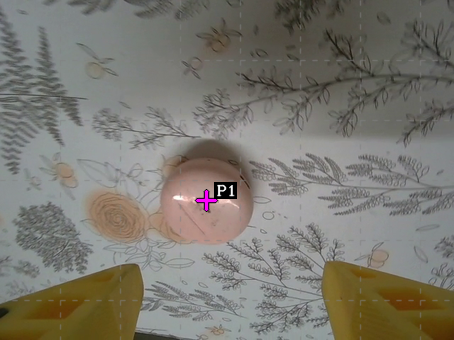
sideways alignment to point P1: Left: 12 mm
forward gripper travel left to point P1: 48 mm
